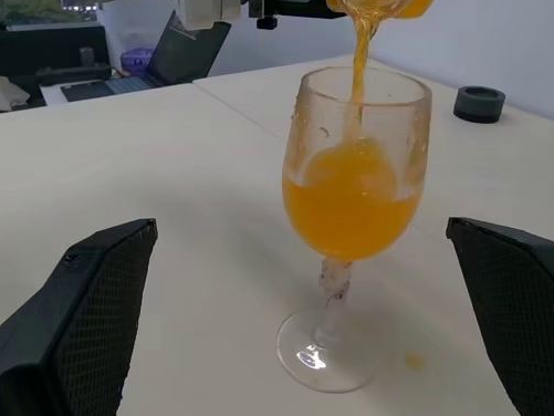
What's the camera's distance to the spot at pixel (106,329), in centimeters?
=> 7.2 centimeters.
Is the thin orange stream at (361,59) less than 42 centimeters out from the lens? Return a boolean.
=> True
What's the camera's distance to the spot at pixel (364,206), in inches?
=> 7.8 inches.
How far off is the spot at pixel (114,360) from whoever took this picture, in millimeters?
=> 76 millimeters.
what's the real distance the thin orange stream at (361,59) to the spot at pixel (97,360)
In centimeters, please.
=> 18.6 centimeters.
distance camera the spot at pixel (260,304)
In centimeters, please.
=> 31.1 centimeters.
